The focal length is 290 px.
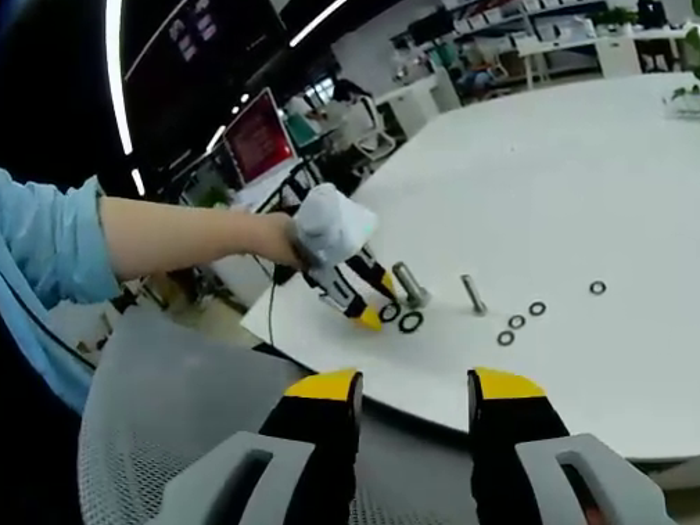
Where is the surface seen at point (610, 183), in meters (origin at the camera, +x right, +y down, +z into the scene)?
(0.410, -0.122, 0.317)

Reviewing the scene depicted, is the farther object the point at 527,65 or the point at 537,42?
the point at 527,65

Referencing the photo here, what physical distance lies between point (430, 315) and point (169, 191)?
189.83 inches

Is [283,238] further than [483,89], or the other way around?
[483,89]

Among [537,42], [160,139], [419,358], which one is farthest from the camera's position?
[160,139]

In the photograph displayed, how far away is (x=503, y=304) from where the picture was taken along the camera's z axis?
0.31 meters

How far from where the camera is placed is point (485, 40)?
2.84 meters

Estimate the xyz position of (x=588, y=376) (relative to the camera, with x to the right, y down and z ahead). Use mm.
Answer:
(207, 110, 184)

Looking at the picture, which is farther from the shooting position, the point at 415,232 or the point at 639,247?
the point at 415,232

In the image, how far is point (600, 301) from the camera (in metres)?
0.22

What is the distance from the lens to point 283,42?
3264 mm

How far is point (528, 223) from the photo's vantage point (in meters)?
0.38

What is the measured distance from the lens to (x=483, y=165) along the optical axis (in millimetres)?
593

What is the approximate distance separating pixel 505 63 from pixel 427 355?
169.51 inches

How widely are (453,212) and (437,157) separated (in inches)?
13.71

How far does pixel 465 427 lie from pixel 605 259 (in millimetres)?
252

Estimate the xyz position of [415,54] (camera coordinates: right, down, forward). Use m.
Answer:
(0.831, -3.028, 3.415)

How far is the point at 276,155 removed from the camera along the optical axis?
2.874 feet

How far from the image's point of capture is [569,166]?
16.20 inches

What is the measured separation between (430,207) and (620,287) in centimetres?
41.0

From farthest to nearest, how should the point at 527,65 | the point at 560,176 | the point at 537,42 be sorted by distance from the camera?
the point at 527,65, the point at 537,42, the point at 560,176

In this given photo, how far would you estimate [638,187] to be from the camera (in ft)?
0.89

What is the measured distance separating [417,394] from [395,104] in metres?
3.77
